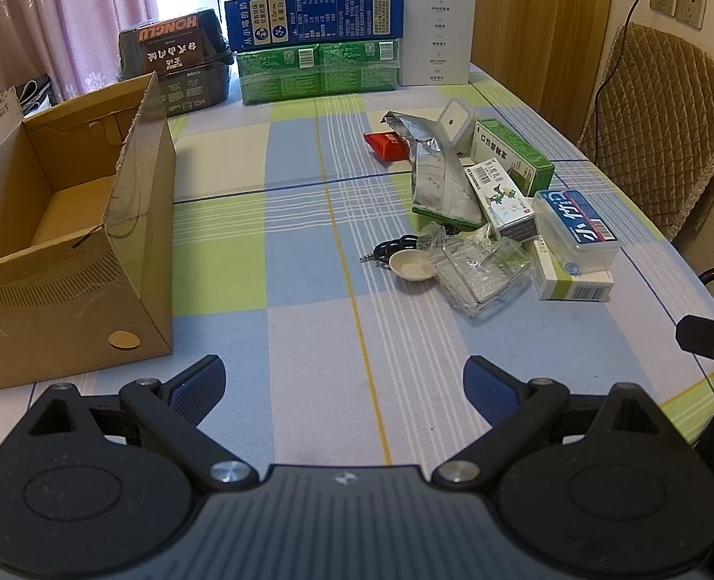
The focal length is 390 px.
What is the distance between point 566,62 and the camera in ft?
2.618

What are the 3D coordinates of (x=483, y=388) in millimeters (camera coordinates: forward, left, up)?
(113, -39, -31)

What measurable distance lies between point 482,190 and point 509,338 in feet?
0.527

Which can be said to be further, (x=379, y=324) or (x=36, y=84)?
(x=36, y=84)

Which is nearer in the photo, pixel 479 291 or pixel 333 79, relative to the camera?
pixel 479 291

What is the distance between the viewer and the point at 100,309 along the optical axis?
215 millimetres

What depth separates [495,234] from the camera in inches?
12.86

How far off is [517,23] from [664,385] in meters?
0.847

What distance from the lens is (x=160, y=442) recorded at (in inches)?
2.65

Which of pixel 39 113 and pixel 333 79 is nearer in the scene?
pixel 39 113

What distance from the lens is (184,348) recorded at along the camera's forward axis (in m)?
0.280

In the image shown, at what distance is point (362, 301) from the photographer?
0.312 metres

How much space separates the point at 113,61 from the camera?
1.178 meters

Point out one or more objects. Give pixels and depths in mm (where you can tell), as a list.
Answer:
- crinkled foil pouch (439,177): 361 mm
- clear plastic packaging (478,272)
- open cardboard box (65,240): 173 mm

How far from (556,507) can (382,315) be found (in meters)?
0.255

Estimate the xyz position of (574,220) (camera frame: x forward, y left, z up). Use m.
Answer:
(0.291, -0.186, 0.056)

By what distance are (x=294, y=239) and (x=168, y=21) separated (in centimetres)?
42.8

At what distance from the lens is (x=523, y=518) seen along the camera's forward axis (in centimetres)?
4.8
